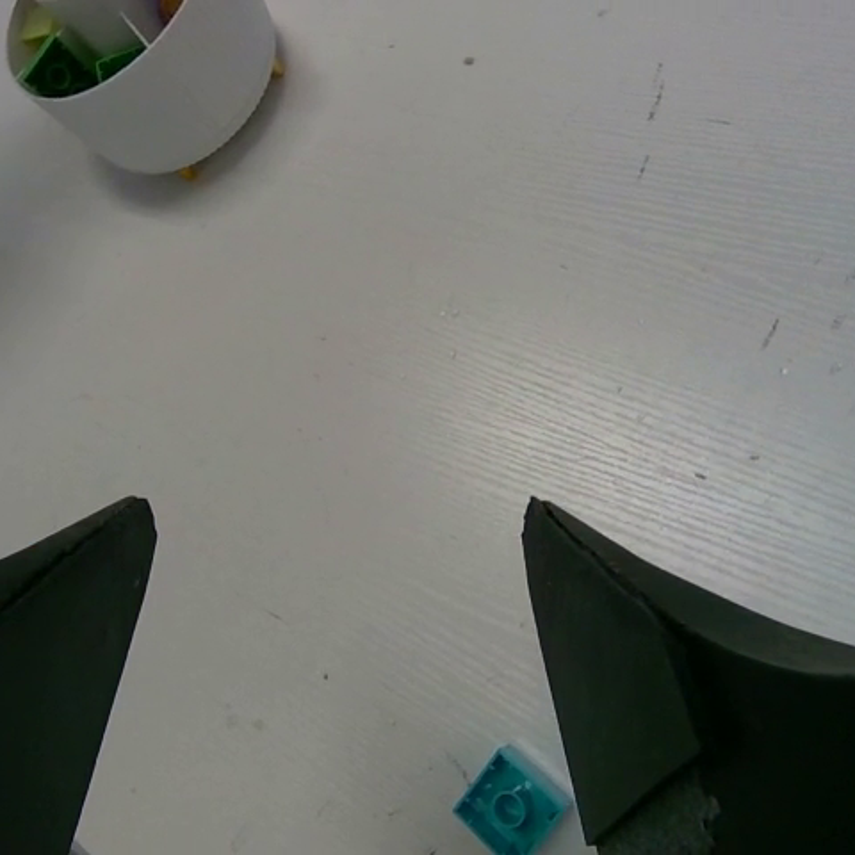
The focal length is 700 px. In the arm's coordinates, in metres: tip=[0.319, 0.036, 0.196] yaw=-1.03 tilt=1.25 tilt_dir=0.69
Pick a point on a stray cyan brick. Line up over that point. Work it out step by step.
Stray cyan brick: pixel (513, 804)
Where the gripper would land: (513, 599)
Offset right in the picture ~ -0.001 m
Offset up in the picture ~ -0.079 m
Picture right, in the arm's axes = (cos(yaw), sin(yaw)) = (cos(-1.03), sin(-1.03)) = (0.515, -0.857)
Picture up, in the arm's axes = (-sin(yaw), cos(yaw)) = (0.857, 0.515)
Move = offset right * picture right + offset up * picture up = -0.001 * (0.515, -0.857) + (-0.079) * (0.857, 0.515) = (-0.068, -0.040) m
Target = tip + move = (0.319, 0.036) + (-0.068, -0.040) = (0.251, -0.004) m
Distance to move = sqrt((-0.068)**2 + (-0.040)**2) = 0.079 m
Lined up to begin with (within 0.02 m)? 0.079 >= 0.02, so no
